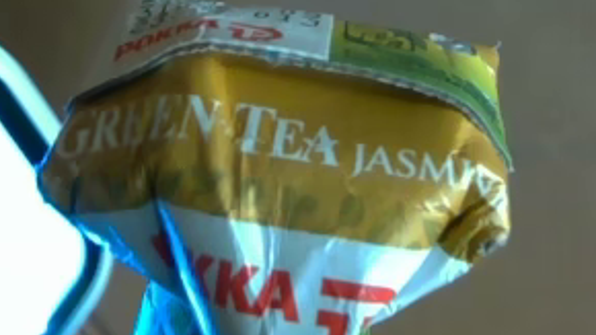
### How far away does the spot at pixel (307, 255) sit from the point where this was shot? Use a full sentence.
The depth at the spot at pixel (307, 255) is 7.0 cm.

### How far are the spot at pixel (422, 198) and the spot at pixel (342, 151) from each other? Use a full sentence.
The Euclidean distance from the spot at pixel (422, 198) to the spot at pixel (342, 151) measures 1.0 cm.

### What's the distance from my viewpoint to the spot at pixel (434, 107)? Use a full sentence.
Relative to the camera, the spot at pixel (434, 107) sits at a depth of 7.8 cm.

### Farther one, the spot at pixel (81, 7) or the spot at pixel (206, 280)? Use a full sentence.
Between the spot at pixel (206, 280) and the spot at pixel (81, 7), the one that lies farther from the camera is the spot at pixel (81, 7).

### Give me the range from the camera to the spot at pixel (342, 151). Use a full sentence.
The camera is separated from the spot at pixel (342, 151) by 7.4 cm.

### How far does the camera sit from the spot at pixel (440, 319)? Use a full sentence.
In camera coordinates, the spot at pixel (440, 319) has a depth of 32.3 cm.

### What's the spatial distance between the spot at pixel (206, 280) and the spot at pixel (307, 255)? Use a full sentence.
distance from the spot at pixel (206, 280) to the spot at pixel (307, 255) is roughly 1.1 cm

